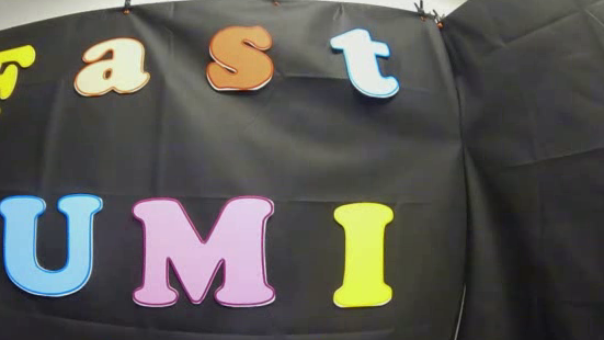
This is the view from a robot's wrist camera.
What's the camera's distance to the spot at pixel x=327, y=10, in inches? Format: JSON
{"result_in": 45.4}
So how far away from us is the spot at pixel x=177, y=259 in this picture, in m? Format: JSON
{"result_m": 0.795}
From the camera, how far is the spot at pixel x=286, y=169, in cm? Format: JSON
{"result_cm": 92.2}
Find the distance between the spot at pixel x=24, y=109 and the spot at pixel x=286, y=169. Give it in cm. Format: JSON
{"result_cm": 81.8}
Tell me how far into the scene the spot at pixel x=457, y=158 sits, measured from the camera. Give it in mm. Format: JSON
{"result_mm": 1046}
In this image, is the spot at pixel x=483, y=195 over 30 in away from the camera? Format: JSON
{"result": true}
